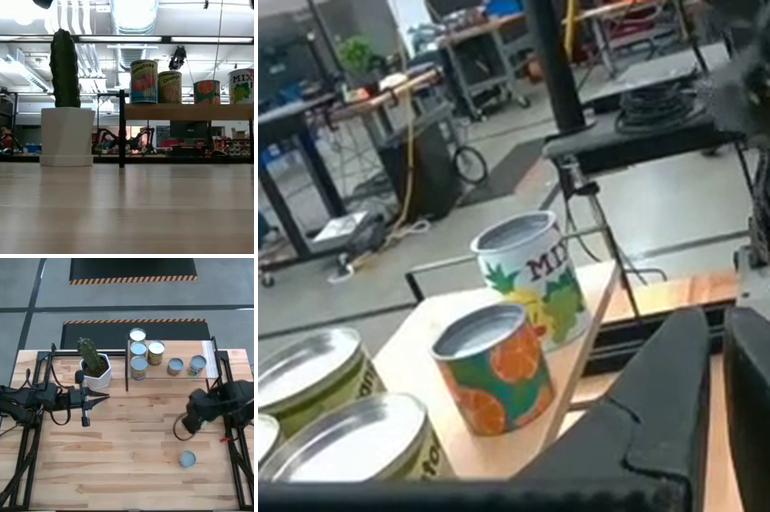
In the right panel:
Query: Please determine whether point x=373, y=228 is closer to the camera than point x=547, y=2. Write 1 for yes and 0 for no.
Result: 0
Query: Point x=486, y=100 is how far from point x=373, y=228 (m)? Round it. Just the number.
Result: 2.0
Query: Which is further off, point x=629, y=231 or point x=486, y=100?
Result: point x=486, y=100
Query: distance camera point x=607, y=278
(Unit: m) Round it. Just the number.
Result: 0.6
